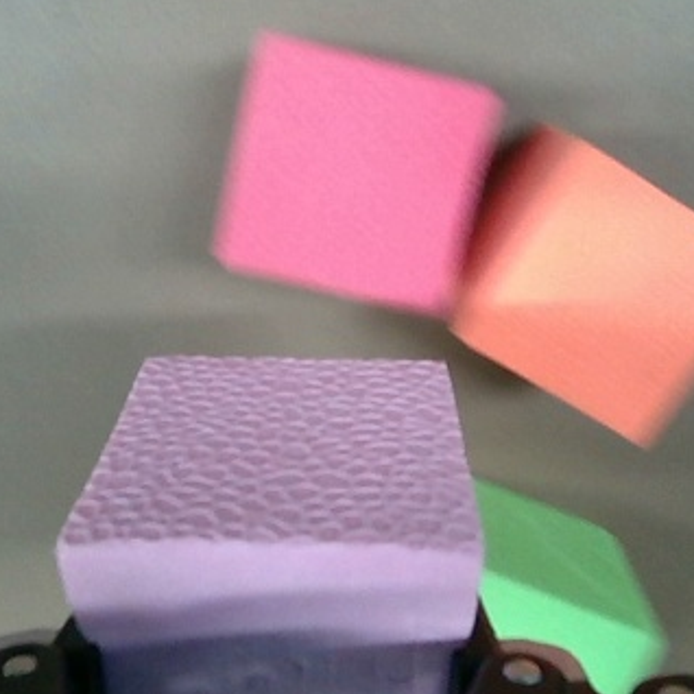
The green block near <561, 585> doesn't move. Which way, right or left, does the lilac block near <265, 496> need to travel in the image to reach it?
Right.
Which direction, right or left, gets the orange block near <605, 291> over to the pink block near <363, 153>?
Left.
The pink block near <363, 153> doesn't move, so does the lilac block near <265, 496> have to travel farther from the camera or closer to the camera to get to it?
Farther.
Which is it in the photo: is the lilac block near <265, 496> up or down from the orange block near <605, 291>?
Down.
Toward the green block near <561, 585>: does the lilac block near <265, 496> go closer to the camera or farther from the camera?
Farther.
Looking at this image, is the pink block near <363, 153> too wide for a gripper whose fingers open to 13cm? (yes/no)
No.
